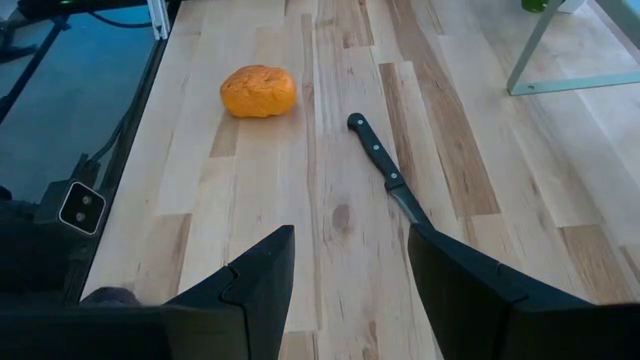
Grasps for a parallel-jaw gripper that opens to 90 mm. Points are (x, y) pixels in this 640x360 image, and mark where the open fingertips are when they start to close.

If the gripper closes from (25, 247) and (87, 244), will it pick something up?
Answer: No

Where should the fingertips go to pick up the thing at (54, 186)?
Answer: [[61, 176], [116, 177]]

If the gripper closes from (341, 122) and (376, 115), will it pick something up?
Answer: No

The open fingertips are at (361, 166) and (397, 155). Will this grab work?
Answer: Yes

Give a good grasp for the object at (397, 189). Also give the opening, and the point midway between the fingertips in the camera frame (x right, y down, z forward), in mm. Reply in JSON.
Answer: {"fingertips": [[366, 171], [398, 158]], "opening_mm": 39, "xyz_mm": [60, -17, 345]}

